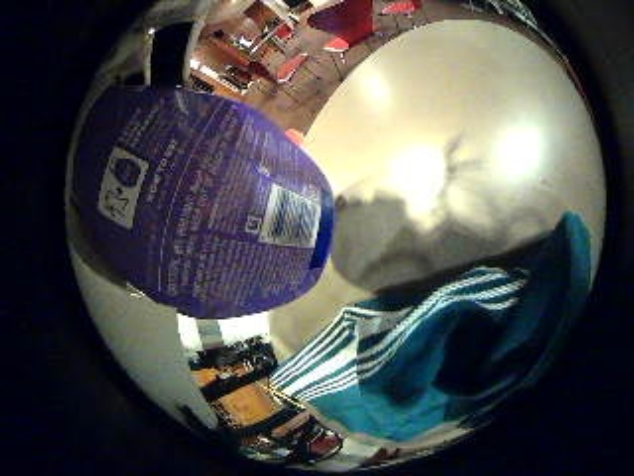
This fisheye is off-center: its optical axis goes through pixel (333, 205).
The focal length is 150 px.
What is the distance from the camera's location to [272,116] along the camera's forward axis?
2028 millimetres

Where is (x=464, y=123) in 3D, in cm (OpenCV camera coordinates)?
(12.1, -7.2, 10.2)

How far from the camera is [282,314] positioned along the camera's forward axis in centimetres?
16.0

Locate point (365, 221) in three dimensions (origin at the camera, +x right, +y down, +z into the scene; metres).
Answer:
(0.026, 0.019, 0.135)

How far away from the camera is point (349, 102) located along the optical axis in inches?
6.97

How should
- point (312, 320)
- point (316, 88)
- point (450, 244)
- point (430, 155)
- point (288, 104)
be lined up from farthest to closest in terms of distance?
1. point (288, 104)
2. point (316, 88)
3. point (312, 320)
4. point (430, 155)
5. point (450, 244)

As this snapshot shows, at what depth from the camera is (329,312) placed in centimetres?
12.9

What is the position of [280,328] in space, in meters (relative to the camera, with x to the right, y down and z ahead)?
(-0.079, 0.177, 0.156)

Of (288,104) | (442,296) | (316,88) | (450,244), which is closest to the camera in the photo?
(442,296)

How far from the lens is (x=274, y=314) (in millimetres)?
167

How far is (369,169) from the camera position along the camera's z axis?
14.4 cm

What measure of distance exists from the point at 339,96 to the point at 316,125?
0.057 metres

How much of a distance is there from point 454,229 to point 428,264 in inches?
1.35

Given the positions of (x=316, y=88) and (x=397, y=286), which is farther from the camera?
(x=316, y=88)

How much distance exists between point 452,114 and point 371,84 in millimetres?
114

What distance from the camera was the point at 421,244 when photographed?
10.6 cm

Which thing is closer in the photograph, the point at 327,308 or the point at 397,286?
the point at 397,286

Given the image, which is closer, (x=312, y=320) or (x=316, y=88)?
(x=312, y=320)

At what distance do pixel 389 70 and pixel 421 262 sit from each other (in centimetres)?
23.9

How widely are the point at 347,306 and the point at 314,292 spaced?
48mm

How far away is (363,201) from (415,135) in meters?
0.081

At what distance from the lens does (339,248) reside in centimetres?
14.1

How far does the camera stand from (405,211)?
11.8cm
